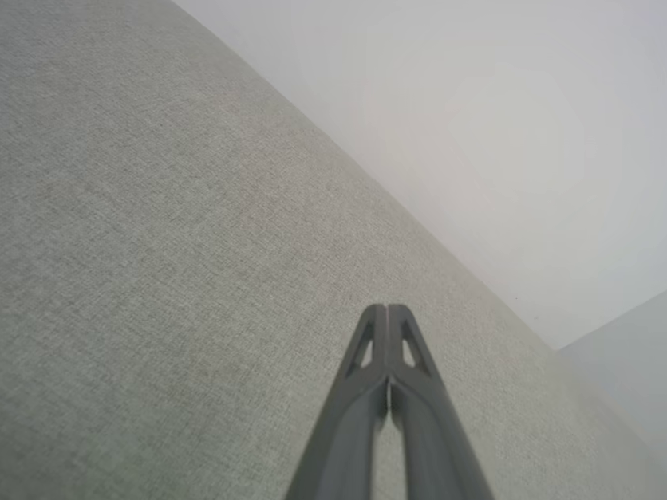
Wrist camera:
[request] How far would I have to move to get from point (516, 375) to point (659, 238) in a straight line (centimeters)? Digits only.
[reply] 44.9
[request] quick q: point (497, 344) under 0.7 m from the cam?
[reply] Yes
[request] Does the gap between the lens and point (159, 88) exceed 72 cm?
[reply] No
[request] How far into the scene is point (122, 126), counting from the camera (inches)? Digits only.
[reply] 10.4
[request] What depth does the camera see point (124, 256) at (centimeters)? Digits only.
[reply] 20.5
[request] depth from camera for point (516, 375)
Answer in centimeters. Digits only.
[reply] 35.7
